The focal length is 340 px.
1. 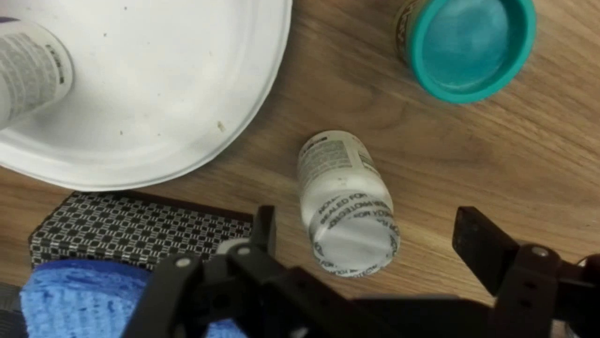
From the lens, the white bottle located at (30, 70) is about 15.3 cm away.
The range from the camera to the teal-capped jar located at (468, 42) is 14.7 cm.
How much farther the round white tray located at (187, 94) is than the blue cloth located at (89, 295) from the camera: 3.8 cm.
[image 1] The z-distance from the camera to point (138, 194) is 22.9 cm.
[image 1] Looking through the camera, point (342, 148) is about 18.7 cm away.
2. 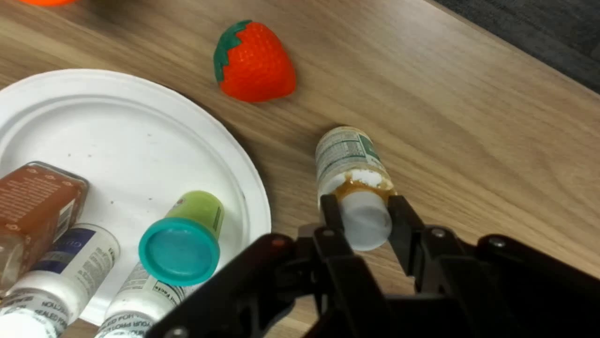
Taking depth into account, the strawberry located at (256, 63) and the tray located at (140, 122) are 10.6 cm apart.
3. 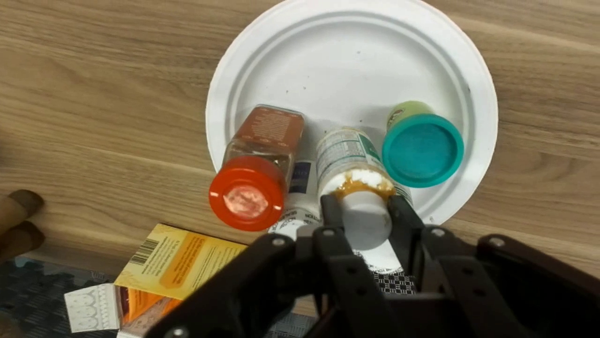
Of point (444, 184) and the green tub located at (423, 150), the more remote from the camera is point (444, 184).
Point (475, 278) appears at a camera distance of 9.4 cm.
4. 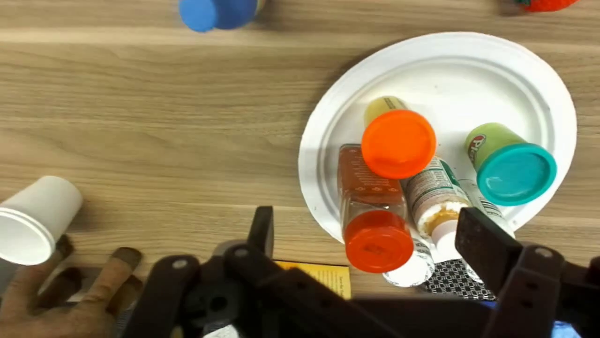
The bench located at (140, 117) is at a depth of 29.9 cm.
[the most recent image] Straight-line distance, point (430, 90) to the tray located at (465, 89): 2.6 cm.
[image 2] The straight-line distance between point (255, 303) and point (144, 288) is 17.2 cm.
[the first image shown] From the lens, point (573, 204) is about 25.3 cm away.
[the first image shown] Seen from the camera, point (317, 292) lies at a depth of 8.9 cm.
